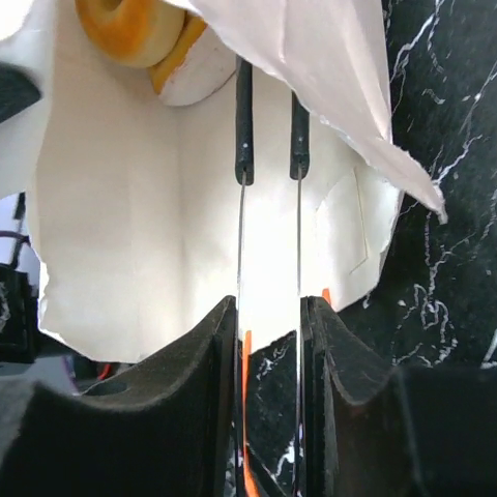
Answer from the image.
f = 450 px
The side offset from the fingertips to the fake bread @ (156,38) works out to 7.6 centimeters left.
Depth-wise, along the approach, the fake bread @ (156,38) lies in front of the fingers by 20.5 centimeters.
